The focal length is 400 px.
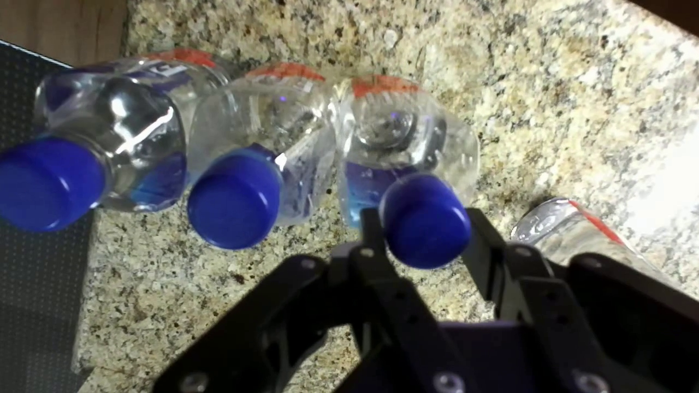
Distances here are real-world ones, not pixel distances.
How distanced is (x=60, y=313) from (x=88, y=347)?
136.3 centimetres

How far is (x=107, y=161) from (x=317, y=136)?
8.1cm

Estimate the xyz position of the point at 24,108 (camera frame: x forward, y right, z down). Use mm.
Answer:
(1158, -945, -256)

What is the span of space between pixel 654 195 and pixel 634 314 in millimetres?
291

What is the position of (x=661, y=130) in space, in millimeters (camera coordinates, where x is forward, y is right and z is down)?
(310, 239, -52)

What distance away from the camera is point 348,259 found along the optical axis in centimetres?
12.5

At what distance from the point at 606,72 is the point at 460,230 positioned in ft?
0.778

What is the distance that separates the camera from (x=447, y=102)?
0.984 ft

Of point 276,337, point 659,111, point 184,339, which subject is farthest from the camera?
point 184,339

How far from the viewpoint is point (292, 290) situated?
106mm

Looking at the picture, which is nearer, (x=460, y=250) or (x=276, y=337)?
(x=276, y=337)

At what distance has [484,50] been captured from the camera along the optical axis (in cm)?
28.5

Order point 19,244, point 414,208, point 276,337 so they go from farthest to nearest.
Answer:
point 19,244, point 414,208, point 276,337

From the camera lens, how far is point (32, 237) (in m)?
1.333

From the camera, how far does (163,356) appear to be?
0.403 m

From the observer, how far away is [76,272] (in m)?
1.390

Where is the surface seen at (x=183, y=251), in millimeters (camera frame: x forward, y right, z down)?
(352, -148, 48)

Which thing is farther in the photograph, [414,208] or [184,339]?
[184,339]

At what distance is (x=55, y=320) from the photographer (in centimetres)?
147.5

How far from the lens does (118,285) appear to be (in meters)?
0.367

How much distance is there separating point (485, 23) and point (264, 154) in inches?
8.07

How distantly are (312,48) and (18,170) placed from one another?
199 millimetres

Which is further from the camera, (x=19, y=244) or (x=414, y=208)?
(x=19, y=244)
